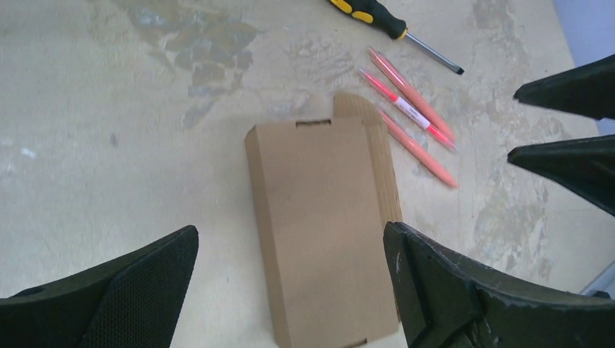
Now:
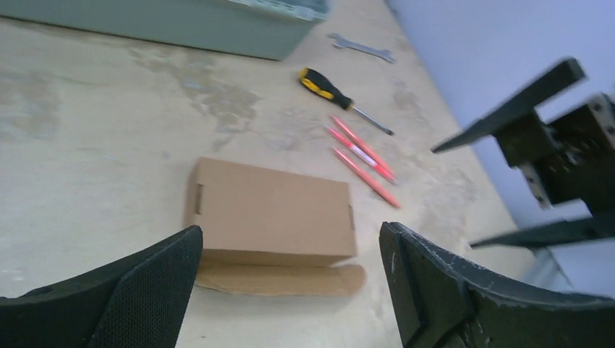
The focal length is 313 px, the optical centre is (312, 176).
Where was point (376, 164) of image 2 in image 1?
[429, 125]
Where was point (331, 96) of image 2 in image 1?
[371, 19]
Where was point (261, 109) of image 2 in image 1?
[260, 49]
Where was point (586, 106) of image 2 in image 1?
out of view
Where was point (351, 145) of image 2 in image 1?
[395, 97]
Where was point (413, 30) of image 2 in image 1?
out of view
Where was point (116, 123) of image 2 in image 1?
[34, 97]
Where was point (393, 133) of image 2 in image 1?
[463, 71]
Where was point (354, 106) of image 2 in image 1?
[406, 33]
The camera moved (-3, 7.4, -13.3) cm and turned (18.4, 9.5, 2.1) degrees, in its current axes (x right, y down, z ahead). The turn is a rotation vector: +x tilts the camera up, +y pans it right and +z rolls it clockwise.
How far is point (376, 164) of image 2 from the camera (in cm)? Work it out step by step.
In image 1: (429, 125)
Lens distortion: small
Without the rotation = (429, 125) rotated by (-18.4, -9.5, -2.1) degrees = (372, 223)
Parallax in y = 223 - 164 = 59 px
Pixels from centre = 223 - 176 = 47 px
Depth = (focal length × move down - pixels from centre × move ahead) / parallax = (313 × 7.4 - 47 × (-13.3)) / 59 = (2316.2 - (-625.1)) / 59 = 2941.3 / 59 = 49.9 cm
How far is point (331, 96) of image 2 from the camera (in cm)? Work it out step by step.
In image 1: (371, 19)
Lens distortion: small
Without the rotation = (371, 19) rotated by (-18.4, -9.5, -2.1) degrees = (312, 131)
Parallax in y = 131 - 96 = 35 px
Pixels from centre = 131 - 176 = -45 px
Depth = (focal length × move down - pixels from centre × move ahead) / parallax = (313 × 7.4 - (-45) × (-13.3)) / 35 = (2316.2 - 598.5) / 35 = 1717.7 / 35 = 49.1 cm
